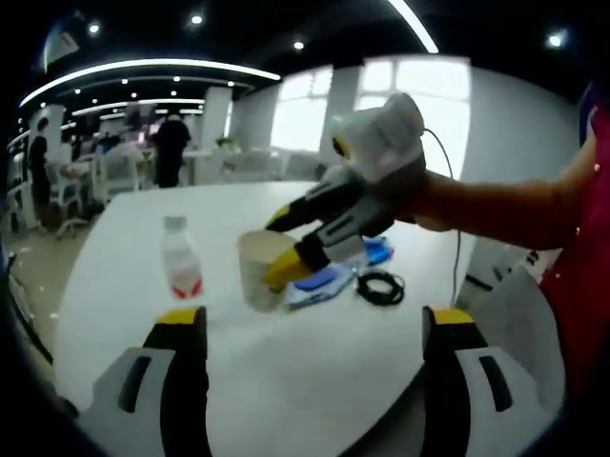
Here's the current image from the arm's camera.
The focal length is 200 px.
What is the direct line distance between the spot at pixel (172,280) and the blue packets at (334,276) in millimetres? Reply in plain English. Between the spot at pixel (172,280) and the blue packets at (334,276), the distance is 320 millimeters.
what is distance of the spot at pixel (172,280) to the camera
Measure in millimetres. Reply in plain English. The range from the camera to the spot at pixel (172,280) is 204 millimeters.
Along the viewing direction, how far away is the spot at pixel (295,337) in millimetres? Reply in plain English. The distance between the lens and the spot at pixel (295,337) is 273 millimeters.
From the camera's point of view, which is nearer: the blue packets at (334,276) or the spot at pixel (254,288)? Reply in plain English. Comparing the blue packets at (334,276) with the spot at pixel (254,288), the nearer to the camera is the spot at pixel (254,288).
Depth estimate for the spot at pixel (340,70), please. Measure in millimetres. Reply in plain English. The distance from the camera to the spot at pixel (340,70) is 2825 millimeters.
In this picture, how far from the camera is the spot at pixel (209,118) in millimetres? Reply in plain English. The camera's distance to the spot at pixel (209,118) comes out to 4556 millimeters.
